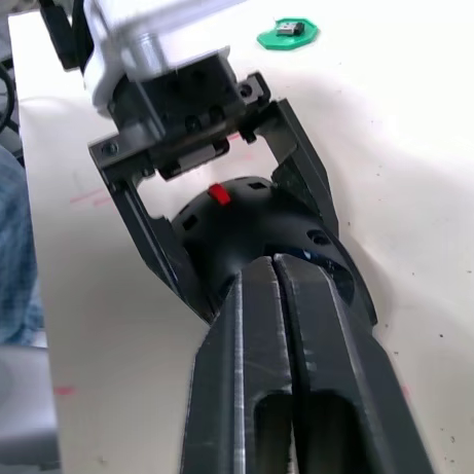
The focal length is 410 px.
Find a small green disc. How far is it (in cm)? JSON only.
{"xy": [292, 33], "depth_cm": 31.4}
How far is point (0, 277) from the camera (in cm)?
70.9
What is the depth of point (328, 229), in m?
0.170
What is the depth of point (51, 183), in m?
0.259
